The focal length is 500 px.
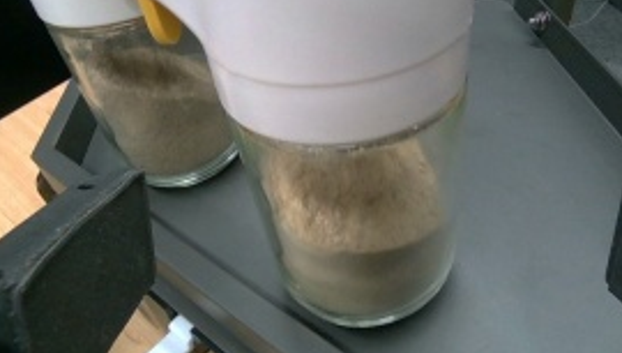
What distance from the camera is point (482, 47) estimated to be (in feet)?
0.757

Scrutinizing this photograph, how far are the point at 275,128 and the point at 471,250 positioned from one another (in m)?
0.088

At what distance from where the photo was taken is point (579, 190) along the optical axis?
16.0cm

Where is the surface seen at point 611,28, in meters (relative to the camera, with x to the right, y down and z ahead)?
(0.990, -0.485, 1.569)

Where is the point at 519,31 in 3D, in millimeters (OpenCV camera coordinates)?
(101, -71, 235)

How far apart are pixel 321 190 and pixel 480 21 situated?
189 mm

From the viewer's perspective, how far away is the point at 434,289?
0.440 ft

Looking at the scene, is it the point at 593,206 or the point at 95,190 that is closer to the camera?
the point at 95,190

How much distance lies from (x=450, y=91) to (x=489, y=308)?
7.4 centimetres

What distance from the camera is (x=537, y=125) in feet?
0.609

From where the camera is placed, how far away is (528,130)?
0.185 meters

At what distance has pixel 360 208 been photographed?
4.06 inches

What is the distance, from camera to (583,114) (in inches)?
7.32

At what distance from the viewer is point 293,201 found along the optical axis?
106mm

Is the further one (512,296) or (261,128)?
(512,296)

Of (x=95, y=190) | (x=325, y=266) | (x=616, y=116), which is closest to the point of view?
(x=95, y=190)

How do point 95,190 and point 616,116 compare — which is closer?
point 95,190

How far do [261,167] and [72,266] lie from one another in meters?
0.042

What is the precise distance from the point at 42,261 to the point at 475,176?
142 millimetres

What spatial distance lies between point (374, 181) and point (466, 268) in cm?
6.6

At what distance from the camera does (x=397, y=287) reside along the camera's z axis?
0.406ft

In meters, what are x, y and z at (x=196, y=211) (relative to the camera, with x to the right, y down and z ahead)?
(-0.041, 0.012, 0.186)

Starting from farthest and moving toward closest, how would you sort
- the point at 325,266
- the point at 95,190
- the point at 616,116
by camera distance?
the point at 616,116 > the point at 325,266 > the point at 95,190
